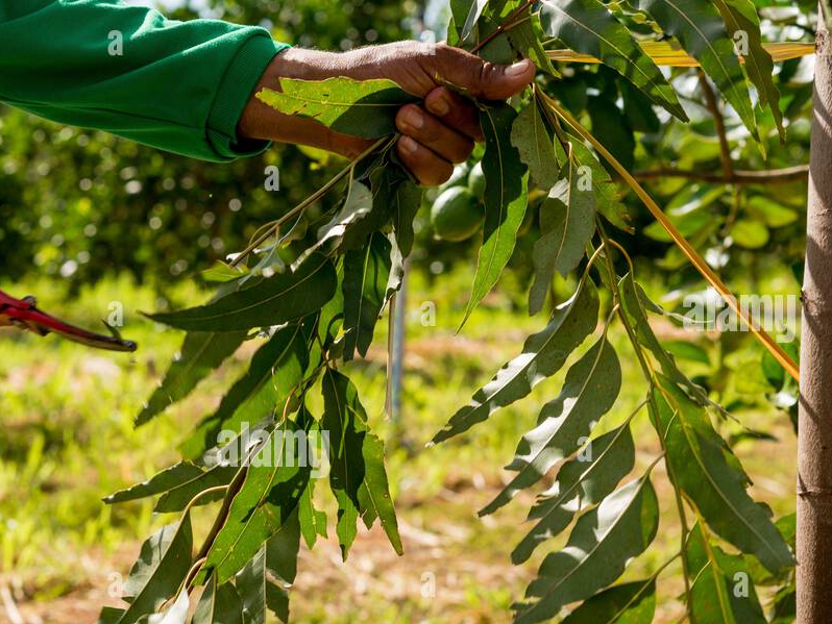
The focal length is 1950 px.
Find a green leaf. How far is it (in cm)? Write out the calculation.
Position in the image: (498, 202)
Endpoints: (461, 329), (507, 104)
Apparent size = sqrt((507 - 461)^2 + (329 - 104)^2) = 230 px
Physical size: about 13.7 cm
Distance = focal length * physical size / apparent size = 1950 * 13.7 / 230 = 116.2 cm
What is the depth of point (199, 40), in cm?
125.0
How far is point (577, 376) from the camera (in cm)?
116.1
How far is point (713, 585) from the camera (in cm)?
109.8
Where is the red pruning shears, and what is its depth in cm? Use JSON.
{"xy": [15, 309], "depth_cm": 122.6}
